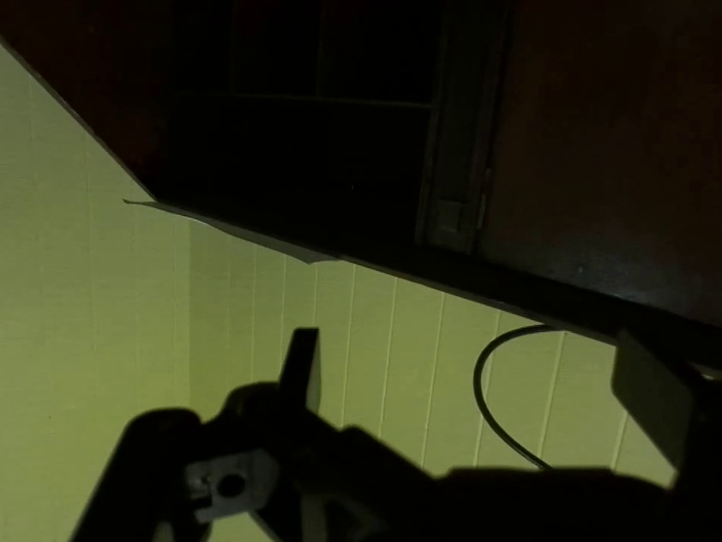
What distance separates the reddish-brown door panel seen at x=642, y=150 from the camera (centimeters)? about 27.4cm
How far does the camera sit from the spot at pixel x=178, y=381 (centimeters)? about 120.5cm
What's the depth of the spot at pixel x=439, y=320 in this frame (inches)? about 29.4in
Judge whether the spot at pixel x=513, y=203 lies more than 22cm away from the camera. yes
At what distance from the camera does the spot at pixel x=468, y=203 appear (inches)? about 13.9in
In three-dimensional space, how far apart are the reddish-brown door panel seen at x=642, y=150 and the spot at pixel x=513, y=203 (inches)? about 3.0in
